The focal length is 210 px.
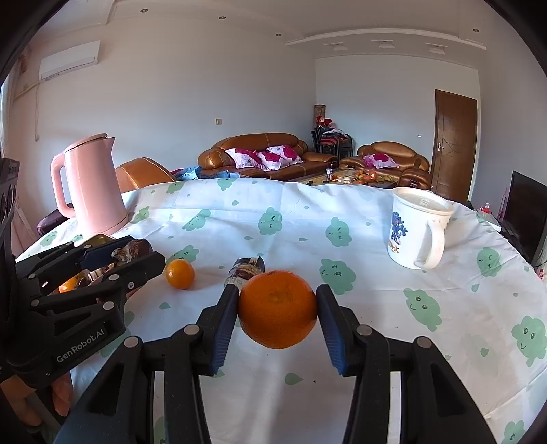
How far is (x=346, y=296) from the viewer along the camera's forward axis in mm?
214

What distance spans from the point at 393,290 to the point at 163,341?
23.9cm

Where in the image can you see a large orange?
(278, 321)

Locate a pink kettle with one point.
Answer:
(91, 184)

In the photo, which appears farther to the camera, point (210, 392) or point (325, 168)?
point (325, 168)

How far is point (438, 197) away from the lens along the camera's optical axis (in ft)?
0.81

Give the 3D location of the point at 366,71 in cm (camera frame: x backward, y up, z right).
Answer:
(-291.1, 322.5, 178.8)

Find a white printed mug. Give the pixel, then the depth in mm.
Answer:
[419,232], 221 mm

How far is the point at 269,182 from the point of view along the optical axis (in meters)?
0.41

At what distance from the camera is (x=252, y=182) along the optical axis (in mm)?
417

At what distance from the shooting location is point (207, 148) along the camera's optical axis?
2.62 metres

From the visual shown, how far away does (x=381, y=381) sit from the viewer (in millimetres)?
47

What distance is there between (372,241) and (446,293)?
153mm

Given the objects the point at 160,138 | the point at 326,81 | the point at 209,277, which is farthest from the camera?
the point at 326,81

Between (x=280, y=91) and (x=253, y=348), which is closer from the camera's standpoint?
(x=253, y=348)

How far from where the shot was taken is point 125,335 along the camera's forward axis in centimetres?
15.9

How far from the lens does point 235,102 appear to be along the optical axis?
2.66 meters

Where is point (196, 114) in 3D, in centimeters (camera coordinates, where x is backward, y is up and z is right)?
(-231.7, 160.1, -105.8)

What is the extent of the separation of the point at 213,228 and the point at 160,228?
123mm

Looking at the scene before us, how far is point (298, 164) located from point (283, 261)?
2.89 meters
